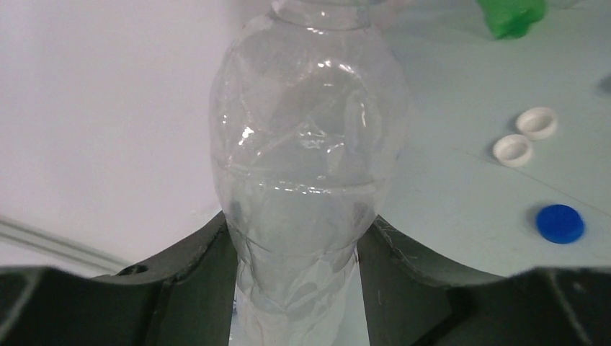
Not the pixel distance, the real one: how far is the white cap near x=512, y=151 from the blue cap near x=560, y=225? Roughly 3.5 in in a straight line.
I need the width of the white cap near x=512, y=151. 1.3 in
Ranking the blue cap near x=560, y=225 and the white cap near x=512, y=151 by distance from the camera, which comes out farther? That's the white cap.
